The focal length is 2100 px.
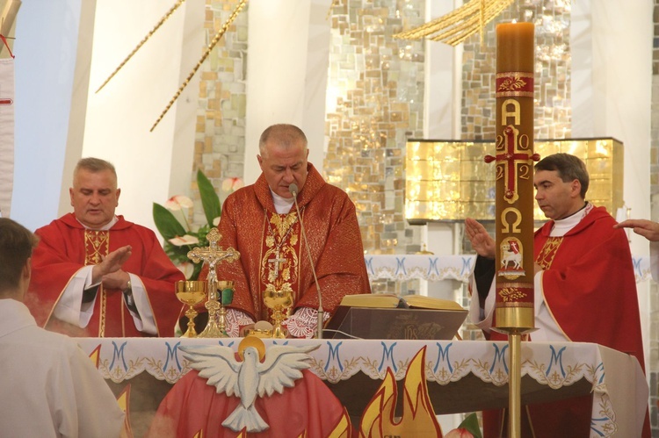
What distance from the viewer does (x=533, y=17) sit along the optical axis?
63.5 feet

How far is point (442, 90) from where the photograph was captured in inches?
742

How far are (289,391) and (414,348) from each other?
19.2 inches

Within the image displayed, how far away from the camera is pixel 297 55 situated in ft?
60.9

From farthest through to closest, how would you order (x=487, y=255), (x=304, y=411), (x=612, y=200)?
(x=612, y=200) > (x=487, y=255) > (x=304, y=411)

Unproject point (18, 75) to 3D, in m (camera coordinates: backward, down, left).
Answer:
(-14.48, -0.99, 2.15)

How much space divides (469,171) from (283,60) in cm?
232

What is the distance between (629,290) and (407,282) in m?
9.46

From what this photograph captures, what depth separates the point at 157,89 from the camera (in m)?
17.8

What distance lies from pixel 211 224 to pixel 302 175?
5.45m

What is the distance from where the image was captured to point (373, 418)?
6.93 m

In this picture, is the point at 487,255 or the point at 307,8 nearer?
the point at 487,255

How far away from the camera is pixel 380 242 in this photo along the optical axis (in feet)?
62.5

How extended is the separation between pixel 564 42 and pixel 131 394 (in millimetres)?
11472

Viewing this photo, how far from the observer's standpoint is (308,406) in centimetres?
709

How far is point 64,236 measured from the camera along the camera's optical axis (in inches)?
425

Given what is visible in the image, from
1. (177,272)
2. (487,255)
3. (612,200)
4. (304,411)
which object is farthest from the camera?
(612,200)

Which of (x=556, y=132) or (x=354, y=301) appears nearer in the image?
(x=354, y=301)

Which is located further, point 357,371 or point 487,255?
point 487,255

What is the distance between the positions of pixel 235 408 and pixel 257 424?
0.50 feet

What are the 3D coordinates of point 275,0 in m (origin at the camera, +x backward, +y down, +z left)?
(-19.19, -2.00, 0.49)

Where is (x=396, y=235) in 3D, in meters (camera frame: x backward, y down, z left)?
(-19.08, 0.15, -0.61)

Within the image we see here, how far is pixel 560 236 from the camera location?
34.6 feet
